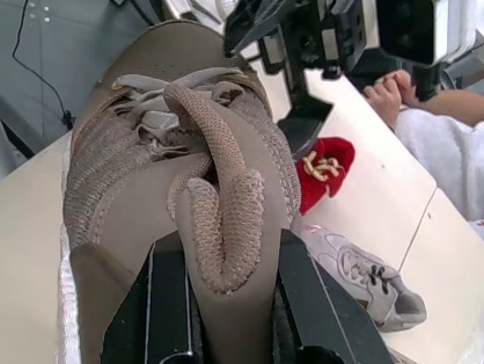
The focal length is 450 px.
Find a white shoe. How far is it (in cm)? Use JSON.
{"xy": [374, 282], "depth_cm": 46.1}
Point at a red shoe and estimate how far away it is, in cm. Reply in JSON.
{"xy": [322, 170], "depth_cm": 47.6}
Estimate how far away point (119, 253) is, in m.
0.106
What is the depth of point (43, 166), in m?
0.386
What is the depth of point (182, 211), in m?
0.080
